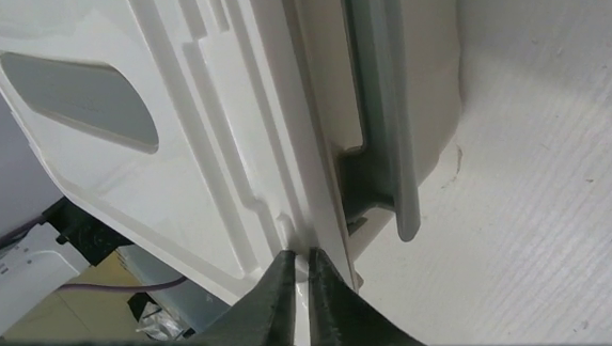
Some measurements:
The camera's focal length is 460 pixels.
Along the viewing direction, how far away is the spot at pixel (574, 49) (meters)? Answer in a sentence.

From the lens, the spot at pixel (574, 49) is about 0.205 meters away.

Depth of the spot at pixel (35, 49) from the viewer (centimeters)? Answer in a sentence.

In camera coordinates, the spot at pixel (35, 49) has a depth of 22.0 centimeters.

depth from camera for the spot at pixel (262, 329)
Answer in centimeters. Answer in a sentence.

Measured from the camera, the spot at pixel (262, 329) is 8.1 centimeters away.

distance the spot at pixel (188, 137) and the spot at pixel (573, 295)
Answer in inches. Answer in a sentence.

The Euclidean distance from the spot at pixel (188, 137) to the spot at pixel (573, 295) measures 9.5 inches.

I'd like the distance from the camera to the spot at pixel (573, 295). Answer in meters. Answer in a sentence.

From the viewpoint of this photo, the spot at pixel (573, 295) is 0.267 meters away.

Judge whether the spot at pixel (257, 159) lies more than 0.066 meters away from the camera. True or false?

True

